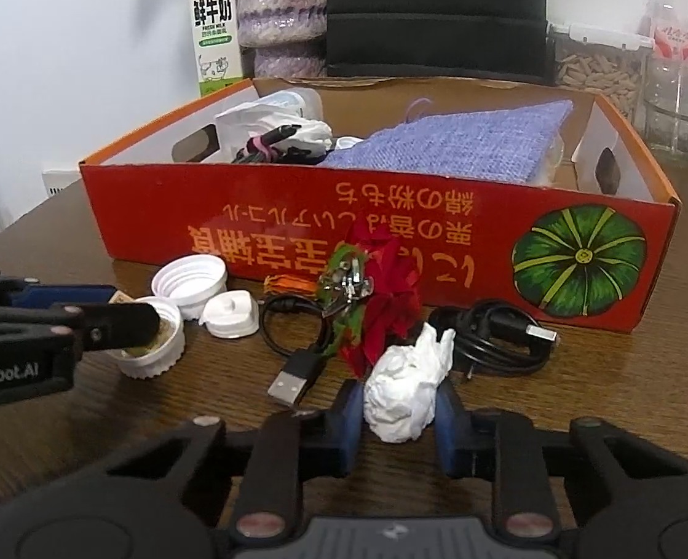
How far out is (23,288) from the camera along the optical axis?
0.169m

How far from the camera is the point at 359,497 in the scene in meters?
0.142

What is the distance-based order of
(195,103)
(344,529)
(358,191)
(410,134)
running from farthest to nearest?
1. (195,103)
2. (410,134)
3. (358,191)
4. (344,529)

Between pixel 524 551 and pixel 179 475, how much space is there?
0.055 m

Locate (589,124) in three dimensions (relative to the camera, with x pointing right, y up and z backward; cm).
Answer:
(20.1, 13.1, -32.5)

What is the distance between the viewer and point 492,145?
0.203 meters

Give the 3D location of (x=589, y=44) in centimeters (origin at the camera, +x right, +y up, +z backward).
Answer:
(24.9, 24.9, -38.1)

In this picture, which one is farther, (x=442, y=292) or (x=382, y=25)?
(x=382, y=25)

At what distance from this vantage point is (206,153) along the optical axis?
357 mm

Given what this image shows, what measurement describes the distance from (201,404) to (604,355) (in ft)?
0.585

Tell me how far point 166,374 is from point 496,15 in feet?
1.479

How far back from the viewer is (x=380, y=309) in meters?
0.164

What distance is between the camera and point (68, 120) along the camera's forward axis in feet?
3.058

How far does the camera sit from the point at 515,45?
414mm

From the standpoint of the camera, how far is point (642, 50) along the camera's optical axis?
14.12 inches

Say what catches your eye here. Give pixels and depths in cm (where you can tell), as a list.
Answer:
- crumpled tissue [406,390]: 13.3 cm
- red box [335,233]

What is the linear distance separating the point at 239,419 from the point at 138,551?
0.424 ft

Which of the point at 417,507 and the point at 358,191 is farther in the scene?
the point at 358,191
